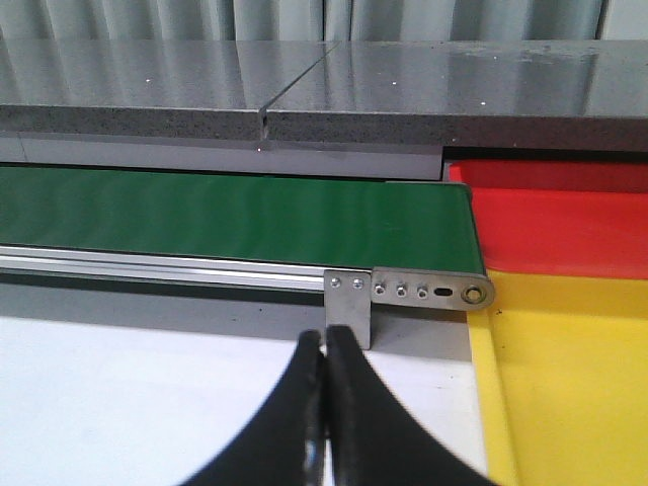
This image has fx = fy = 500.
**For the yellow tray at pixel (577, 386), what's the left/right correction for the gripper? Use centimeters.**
Approximately 16.4 centimetres to the right.

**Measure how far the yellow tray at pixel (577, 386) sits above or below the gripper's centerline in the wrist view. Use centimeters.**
Around 14.0 centimetres down, I think.

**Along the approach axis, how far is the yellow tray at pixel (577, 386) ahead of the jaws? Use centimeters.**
Around 17.7 centimetres forward.

